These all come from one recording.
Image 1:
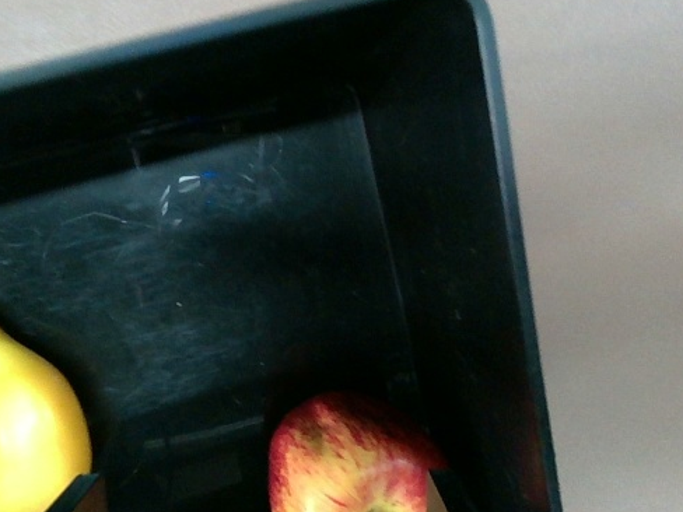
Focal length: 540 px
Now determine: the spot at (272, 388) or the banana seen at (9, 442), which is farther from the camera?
the spot at (272, 388)
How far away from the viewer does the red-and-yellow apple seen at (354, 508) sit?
18.5 cm
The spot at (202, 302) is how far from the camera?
22.6 cm
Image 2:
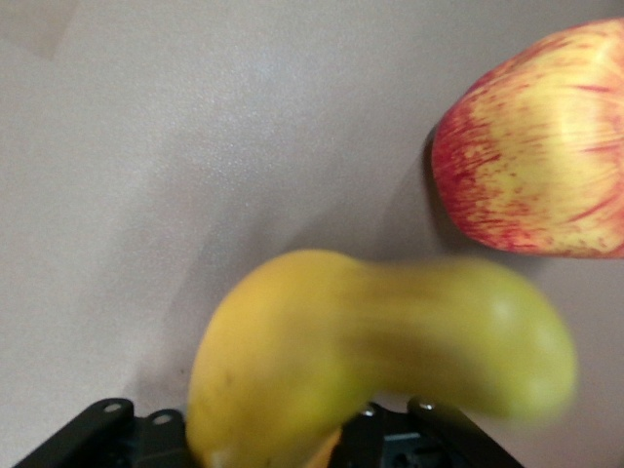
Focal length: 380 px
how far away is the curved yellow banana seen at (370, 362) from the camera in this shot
13.4 cm
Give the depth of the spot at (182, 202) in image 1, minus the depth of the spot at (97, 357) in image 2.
7.8 cm
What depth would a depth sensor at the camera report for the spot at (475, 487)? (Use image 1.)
22.5 cm
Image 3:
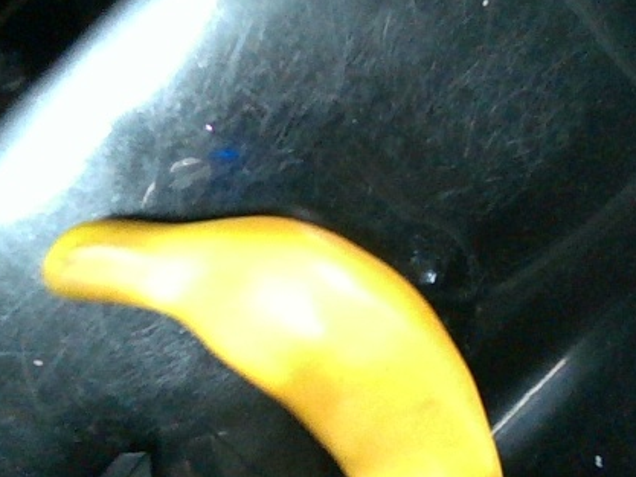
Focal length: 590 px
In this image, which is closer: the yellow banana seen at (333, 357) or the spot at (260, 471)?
the yellow banana seen at (333, 357)
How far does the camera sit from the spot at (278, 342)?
12.6 cm
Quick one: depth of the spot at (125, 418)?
15.1 cm
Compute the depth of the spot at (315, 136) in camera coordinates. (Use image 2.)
14.0 cm
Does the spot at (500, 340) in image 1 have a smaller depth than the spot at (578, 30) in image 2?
no
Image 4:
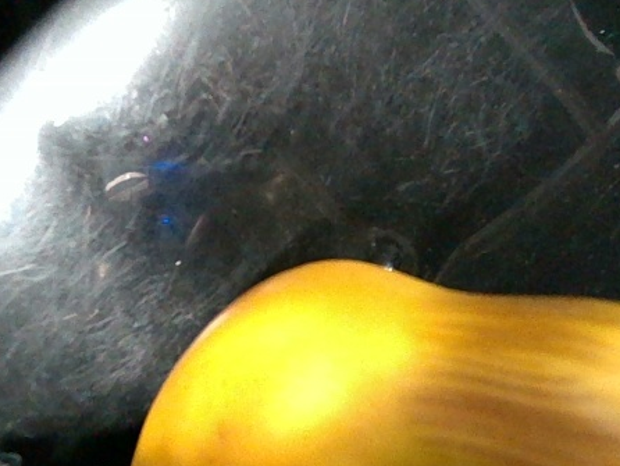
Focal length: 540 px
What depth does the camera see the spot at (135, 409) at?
13.1 cm
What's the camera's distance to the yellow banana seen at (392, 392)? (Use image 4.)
9.6 cm
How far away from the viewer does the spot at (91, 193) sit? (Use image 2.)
13.2 cm
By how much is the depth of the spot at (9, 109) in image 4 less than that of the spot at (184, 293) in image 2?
2.6 cm
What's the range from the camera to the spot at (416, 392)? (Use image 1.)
25.6 cm
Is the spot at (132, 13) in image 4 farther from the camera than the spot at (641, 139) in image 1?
no
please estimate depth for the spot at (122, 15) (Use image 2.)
12.8 cm
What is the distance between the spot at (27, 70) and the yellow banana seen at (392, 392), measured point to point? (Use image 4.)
10.0 cm
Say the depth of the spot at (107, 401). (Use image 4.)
13.0 cm
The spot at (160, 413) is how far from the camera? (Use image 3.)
15.2 cm
